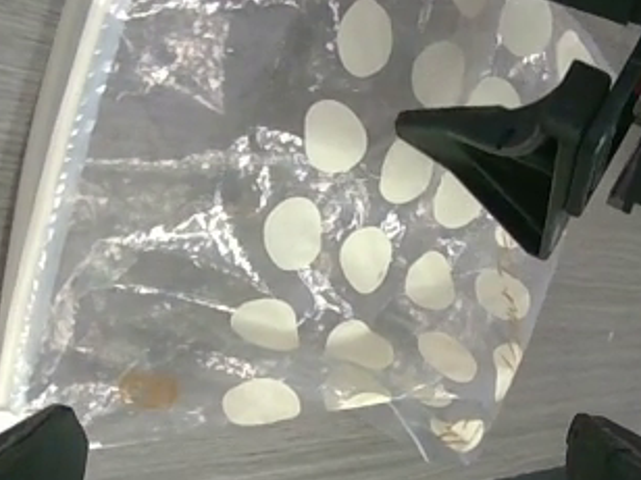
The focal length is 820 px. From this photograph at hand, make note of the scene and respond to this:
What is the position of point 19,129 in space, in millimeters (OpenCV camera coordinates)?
(-101, -37, 282)

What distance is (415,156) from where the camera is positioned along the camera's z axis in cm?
34.9

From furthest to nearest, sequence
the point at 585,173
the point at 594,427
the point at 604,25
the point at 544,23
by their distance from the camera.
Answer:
the point at 604,25 > the point at 544,23 > the point at 585,173 > the point at 594,427

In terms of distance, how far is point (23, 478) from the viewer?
0.117m

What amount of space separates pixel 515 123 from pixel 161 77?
12.4 cm

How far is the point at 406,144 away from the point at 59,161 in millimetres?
140

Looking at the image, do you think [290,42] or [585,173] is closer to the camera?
[585,173]

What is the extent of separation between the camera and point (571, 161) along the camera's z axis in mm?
236

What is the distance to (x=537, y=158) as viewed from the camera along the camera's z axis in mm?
266

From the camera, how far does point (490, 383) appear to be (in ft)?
1.178

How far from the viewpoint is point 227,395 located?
12.17 inches

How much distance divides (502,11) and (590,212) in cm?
19.7

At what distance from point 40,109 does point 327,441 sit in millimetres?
211

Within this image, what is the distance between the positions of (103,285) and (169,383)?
0.044 metres

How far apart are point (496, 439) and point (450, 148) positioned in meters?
0.257

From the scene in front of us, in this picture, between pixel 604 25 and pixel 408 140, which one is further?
pixel 604 25

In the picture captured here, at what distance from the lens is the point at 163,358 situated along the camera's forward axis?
30.3 cm

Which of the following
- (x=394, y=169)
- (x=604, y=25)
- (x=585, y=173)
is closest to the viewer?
(x=585, y=173)

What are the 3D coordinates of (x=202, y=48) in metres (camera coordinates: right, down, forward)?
(-0.042, -0.068, 0.302)

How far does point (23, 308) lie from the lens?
28.0 centimetres

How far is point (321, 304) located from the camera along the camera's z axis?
33.4 centimetres

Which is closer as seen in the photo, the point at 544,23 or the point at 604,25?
the point at 544,23

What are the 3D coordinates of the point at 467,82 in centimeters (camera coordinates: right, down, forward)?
(6.4, -6.8, 36.0)
